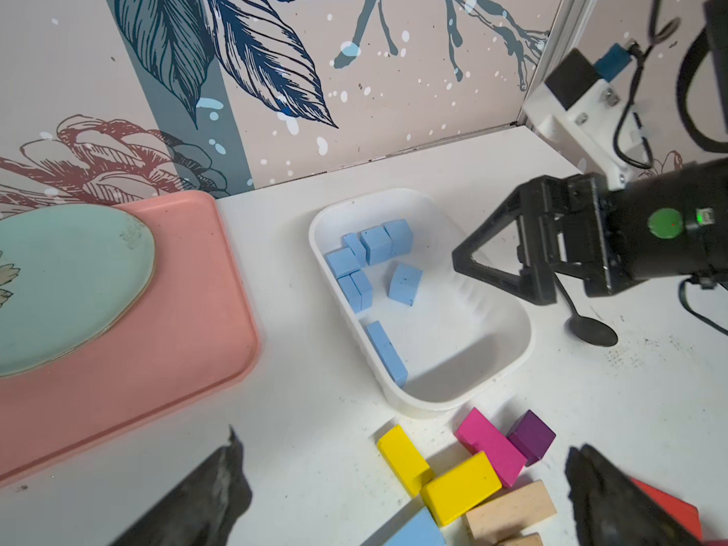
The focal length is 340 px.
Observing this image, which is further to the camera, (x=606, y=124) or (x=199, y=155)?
(x=199, y=155)

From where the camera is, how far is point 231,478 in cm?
9.5

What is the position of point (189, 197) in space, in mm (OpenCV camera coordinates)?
(-223, -92, 475)

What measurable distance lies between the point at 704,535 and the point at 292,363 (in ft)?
1.30

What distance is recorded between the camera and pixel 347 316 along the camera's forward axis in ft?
1.07

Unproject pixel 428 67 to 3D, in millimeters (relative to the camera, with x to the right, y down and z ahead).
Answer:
(106, -309, 539)

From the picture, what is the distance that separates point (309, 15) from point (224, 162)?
20.9 centimetres

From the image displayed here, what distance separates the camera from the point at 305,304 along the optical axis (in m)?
0.40

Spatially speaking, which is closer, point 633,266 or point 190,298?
point 633,266

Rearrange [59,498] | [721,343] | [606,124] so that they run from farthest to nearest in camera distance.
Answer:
[721,343], [59,498], [606,124]

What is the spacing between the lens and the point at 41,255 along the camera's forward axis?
16.06 inches

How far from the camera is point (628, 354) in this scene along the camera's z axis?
37.3cm

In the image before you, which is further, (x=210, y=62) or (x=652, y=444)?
(x=210, y=62)

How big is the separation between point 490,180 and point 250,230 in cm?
37.7

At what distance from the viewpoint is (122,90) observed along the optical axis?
0.40 metres

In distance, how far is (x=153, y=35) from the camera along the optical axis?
0.38 meters

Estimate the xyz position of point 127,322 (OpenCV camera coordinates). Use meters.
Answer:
(-0.232, 0.046, 0.375)

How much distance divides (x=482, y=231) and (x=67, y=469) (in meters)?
0.36

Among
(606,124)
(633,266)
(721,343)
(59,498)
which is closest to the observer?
(633,266)

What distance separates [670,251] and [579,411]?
0.754 ft

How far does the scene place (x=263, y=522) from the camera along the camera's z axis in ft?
0.92

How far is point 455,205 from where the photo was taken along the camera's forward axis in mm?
511

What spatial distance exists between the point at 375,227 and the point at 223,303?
7.42 inches
